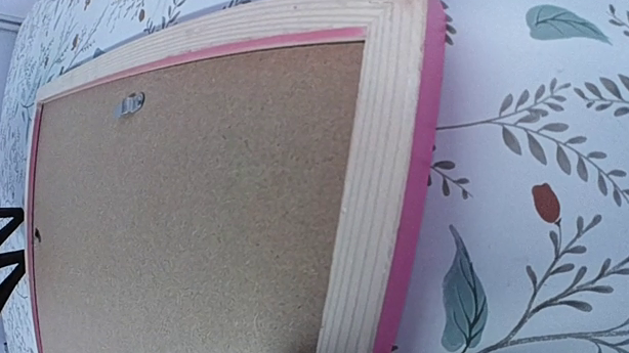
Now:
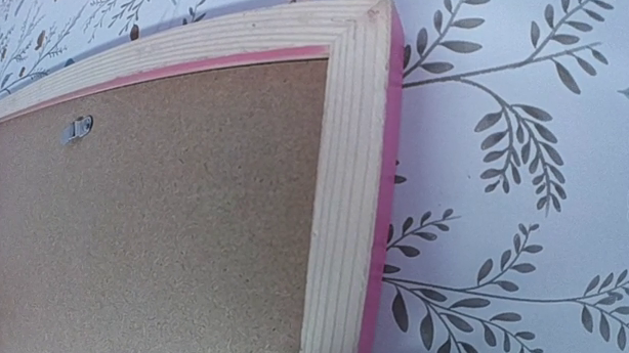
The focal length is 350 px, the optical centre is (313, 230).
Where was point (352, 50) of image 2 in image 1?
moved
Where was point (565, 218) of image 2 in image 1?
[460, 49]
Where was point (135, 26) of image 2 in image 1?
[142, 10]
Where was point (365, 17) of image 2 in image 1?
moved
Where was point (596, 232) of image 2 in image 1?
[496, 55]
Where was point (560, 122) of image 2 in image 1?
out of view
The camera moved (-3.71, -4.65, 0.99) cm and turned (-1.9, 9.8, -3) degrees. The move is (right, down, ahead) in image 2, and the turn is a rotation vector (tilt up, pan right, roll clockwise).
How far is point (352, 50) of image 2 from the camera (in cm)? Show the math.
In image 1: it moved, so can't triangulate
Depth ≈ 7.7 cm
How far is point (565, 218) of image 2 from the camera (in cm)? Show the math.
In image 1: (460, 49)
Lens distortion: too large to triangulate
Depth ≈ 7.4 cm
